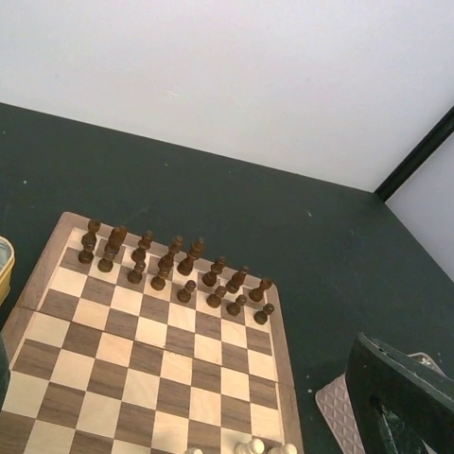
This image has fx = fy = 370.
How far must the end effector move forward until its tips are level with the board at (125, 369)? In millimeters, please. The forward offset of the board from the gripper's fingertips along the gripper's axis is 170 millimeters.
whats the distance gripper tips -> the pawn at (214, 300)
In millimeters, please. The distance from the fingertips to the pawn at (214, 300) is 327 millimeters.
You're trying to reach the board. Move left or right? Measured against the claw, the board lies left.
